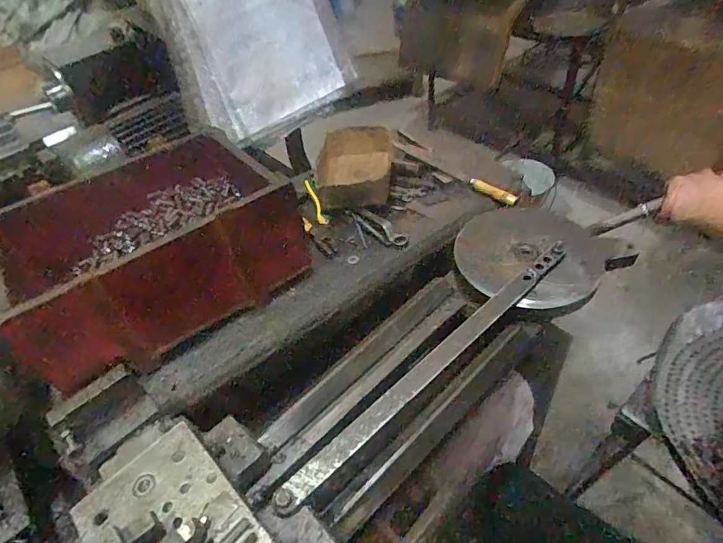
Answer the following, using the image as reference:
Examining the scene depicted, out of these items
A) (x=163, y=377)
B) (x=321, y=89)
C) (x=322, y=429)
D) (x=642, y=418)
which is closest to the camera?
(x=322, y=429)

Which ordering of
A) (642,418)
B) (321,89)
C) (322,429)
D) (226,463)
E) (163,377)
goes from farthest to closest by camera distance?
(321,89) → (642,418) → (163,377) → (322,429) → (226,463)

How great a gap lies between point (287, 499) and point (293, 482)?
1.5 centimetres

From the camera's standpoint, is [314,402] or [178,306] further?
[178,306]

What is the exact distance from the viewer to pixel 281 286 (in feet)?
2.179

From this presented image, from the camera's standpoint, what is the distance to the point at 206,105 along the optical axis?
0.737 m

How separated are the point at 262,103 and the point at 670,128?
74.5 centimetres

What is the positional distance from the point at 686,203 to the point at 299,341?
0.583 metres

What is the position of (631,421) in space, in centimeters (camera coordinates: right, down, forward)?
(37.7, 21.0, 64.0)

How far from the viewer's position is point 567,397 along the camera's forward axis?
4.711ft

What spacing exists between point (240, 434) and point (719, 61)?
862 mm

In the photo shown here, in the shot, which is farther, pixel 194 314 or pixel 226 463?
pixel 194 314

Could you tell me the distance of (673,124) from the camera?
0.834 m

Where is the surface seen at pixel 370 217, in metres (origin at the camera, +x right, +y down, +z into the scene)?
(0.015, -0.089, 0.749)

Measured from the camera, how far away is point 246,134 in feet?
2.625

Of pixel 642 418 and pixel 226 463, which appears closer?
pixel 226 463

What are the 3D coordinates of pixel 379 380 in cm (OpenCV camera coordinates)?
(2.2, 13.0, 54.6)

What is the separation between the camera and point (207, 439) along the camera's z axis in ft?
1.594

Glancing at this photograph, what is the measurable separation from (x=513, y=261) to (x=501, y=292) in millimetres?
52

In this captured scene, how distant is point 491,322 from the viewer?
543 mm

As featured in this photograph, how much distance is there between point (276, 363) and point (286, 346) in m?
0.026

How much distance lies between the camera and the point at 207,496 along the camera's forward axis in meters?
0.390

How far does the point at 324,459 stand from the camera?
44.4 cm
